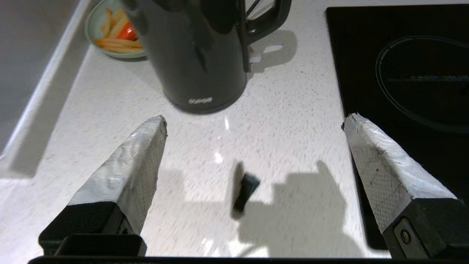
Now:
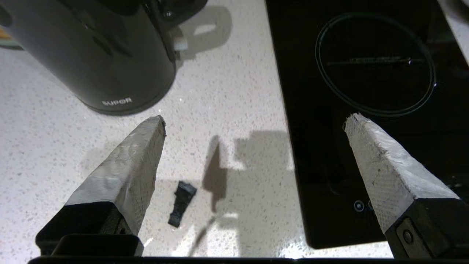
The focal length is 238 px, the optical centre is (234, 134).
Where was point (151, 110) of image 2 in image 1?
[224, 111]
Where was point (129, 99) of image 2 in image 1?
[210, 100]
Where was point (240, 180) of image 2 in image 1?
[300, 178]
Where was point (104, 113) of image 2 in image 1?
[186, 110]
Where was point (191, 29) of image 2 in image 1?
[261, 48]
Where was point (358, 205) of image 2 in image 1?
hidden
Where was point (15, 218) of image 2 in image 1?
hidden
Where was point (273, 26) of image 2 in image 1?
[334, 47]
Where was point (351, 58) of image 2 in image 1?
[413, 76]
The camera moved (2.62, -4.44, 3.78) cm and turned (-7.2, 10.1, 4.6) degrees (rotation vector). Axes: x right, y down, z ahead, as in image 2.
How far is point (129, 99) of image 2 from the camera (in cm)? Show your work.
Same point in image 1: (210, 100)
Lens distortion: small
Without the rotation = (210, 100) rotated by (7.2, -10.1, -4.6) degrees = (161, 71)
Disparity in x = 161 - 129 = 32 px
Pixels from centre = 161 - 234 = -73 px
Depth = (focal length × move right - pixels from centre × move ahead) / disparity = (238 × 2.62 - (-73) × 3.78) / 32 = (623.56 - (-275.94)) / 32 = 899.5 / 32 = 28.1 cm
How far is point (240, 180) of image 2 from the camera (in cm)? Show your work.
Same point in image 1: (300, 178)
Lens distortion: small
Without the rotation = (300, 178) rotated by (7.2, -10.1, -4.6) degrees = (258, 143)
Disparity in y = 143 - 180 = -37 px
Pixels from centre = 143 - 134 = 9 px
Depth = (focal length × move down - pixels from centre × move ahead) / disparity = (238 × (-4.44) - 9 × 3.78) / (-37) = (-1056.72 - 34.02) / (-37) = -1090.74 / (-37) = 29.5 cm
